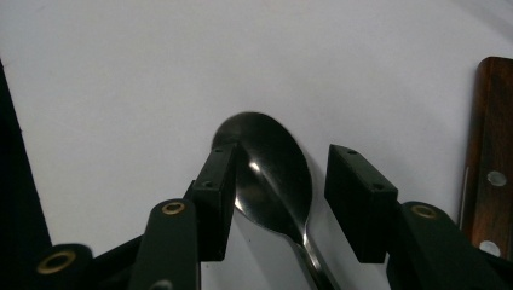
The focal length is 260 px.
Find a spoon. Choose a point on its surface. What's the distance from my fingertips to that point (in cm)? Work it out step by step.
Where the fingertips would meet: pixel (277, 160), depth ≈ 11.2 cm
Spoon: pixel (272, 199), depth ≈ 8.8 cm
Forward = object depth - fingertip depth = 8.8 - 11.2 = -2.4 cm
Right of the fingertips ≈ -0.3 cm
Down from the fingertips ≈ 1.2 cm
Total distance = √(forward² + right² + down²) = √((-2.4)² + (-0.3)² + 1.2²) = 2.7 cm
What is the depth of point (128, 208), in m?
0.109
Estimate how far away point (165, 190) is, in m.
0.111
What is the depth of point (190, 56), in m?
0.140
